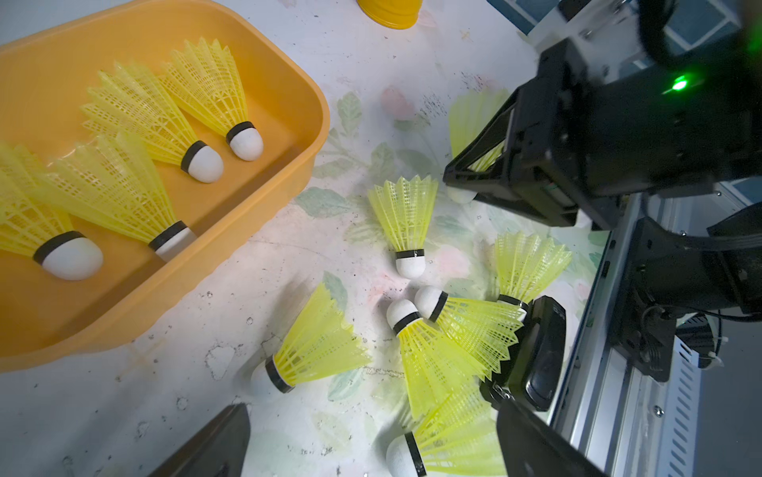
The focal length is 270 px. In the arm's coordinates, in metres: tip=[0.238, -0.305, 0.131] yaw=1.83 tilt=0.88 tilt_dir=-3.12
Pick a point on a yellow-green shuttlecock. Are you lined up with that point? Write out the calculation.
Yellow-green shuttlecock: at (321, 350)
Going straight down, the gripper lands at: (330, 386)
Error right in the image ≈ -0.012 m
Error up in the image ≈ 0.022 m
Image right, in the arm's axes = (cos(yaw), sin(yaw)) = (cos(1.83), sin(1.83)) = (-0.256, 0.967)
Image up, in the arm's axes = (-sin(yaw), cos(yaw)) = (-0.967, -0.256)
Move = error right × image right + error up × image up = -0.012 × (-0.256, 0.967) + 0.022 × (-0.967, -0.256) = (-0.018, -0.017) m
New position = tip + move = (0.238, -0.305) + (-0.018, -0.017) = (0.220, -0.322) m
Length of the move = √((-0.018)² + (-0.017)²) = 0.025 m
Lined up (within 0.02 m)? 0.025 ≥ 0.02, so no
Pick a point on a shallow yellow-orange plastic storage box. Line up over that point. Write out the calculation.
Shallow yellow-orange plastic storage box: at (59, 318)
Going straight down, the gripper lands at: (330, 386)
Error right in the image ≈ -0.176 m
Error up in the image ≈ 0.041 m
Image right, in the arm's axes = (cos(yaw), sin(yaw)) = (cos(1.83), sin(1.83)) = (-0.256, 0.967)
Image up, in the arm's axes = (-sin(yaw), cos(yaw)) = (-0.967, -0.256)
Move = error right × image right + error up × image up = -0.176 × (-0.256, 0.967) + 0.041 × (-0.967, -0.256) = (0.005, -0.181) m
New position = tip + move = (0.238, -0.305) + (0.005, -0.181) = (0.243, -0.486) m
Length of the move = √(0.005² + (-0.181)²) = 0.181 m
Lined up before moving (within 0.02 m)? 0.181 ≥ 0.02, so no
